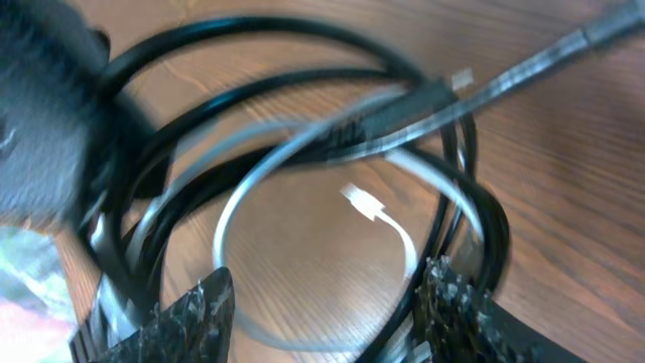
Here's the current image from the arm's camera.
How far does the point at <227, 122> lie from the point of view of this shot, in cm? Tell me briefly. In camera coordinates, the point at <227, 122> has a depth of 50.4 cm.
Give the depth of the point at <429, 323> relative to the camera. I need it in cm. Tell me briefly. The camera sees the point at <429, 323> at a depth of 8.5 cm.
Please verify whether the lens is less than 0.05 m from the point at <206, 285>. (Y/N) N
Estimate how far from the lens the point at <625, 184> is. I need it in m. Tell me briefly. The point at <625, 184> lies at roughly 0.225 m from the camera.
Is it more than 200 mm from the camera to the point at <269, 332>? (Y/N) Y
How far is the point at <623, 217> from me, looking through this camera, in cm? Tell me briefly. The estimated depth of the point at <623, 217> from the camera is 21.9 cm.
